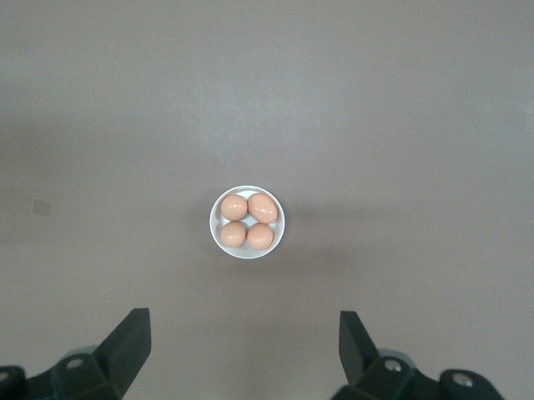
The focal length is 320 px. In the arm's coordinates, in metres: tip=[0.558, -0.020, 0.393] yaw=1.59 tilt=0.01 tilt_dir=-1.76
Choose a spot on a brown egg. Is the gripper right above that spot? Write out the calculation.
Brown egg: pixel (262, 207)
Going straight down, the gripper lands at: (261, 213)
Gap right in the image ≈ 0.000 m
Gap up in the image ≈ 0.010 m
Image right, in the arm's axes = (cos(yaw), sin(yaw)) = (cos(1.59), sin(1.59)) = (-0.019, 1.000)
Image up, in the arm's axes = (-sin(yaw), cos(yaw)) = (-1.000, -0.019)
Move = gap right * image right + gap up * image up = 0.000 * (-0.019, 1.000) + 0.010 * (-1.000, -0.019) = (-0.010, 0.000) m
Target = tip + move = (0.558, -0.020) + (-0.010, 0.000) = (0.548, -0.020) m
Distance to move = sqrt((-0.010)^2 + 0.000^2) = 0.010 m
Lined up (within 0.02 m)? 0.010 < 0.02, so yes
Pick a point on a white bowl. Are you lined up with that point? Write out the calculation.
White bowl: pixel (245, 252)
Going straight down, the gripper lands at: (261, 213)
Gap right in the image ≈ -0.028 m
Gap up in the image ≈ -0.061 m
Image right, in the arm's axes = (cos(yaw), sin(yaw)) = (cos(1.59), sin(1.59)) = (-0.019, 1.000)
Image up, in the arm's axes = (-sin(yaw), cos(yaw)) = (-1.000, -0.019)
Move = gap right * image right + gap up * image up = -0.028 * (-0.019, 1.000) + (-0.061) * (-1.000, -0.019) = (0.062, -0.027) m
Target = tip + move = (0.558, -0.020) + (0.062, -0.027) = (0.620, -0.047) m
Distance to move = sqrt(0.062^2 + (-0.027)^2) = 0.068 m
Lined up (within 0.02 m)? 0.068 >= 0.02, so no
